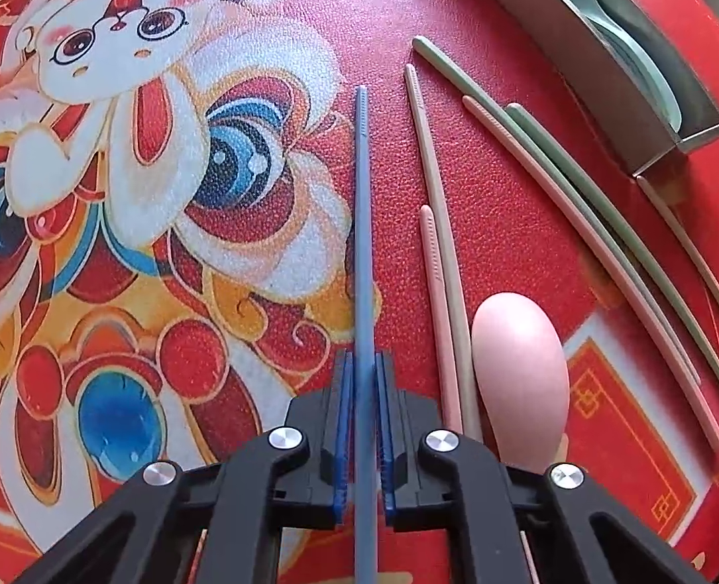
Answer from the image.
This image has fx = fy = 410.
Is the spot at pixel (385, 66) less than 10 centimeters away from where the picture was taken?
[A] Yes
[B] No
[B]
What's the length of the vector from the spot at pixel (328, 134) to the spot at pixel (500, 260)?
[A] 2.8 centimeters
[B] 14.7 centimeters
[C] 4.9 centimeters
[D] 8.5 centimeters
[D]
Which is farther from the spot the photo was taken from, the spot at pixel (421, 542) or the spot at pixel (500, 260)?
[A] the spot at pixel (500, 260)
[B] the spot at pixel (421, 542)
[A]
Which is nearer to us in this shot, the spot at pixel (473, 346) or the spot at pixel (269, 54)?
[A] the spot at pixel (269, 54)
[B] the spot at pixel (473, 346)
[B]
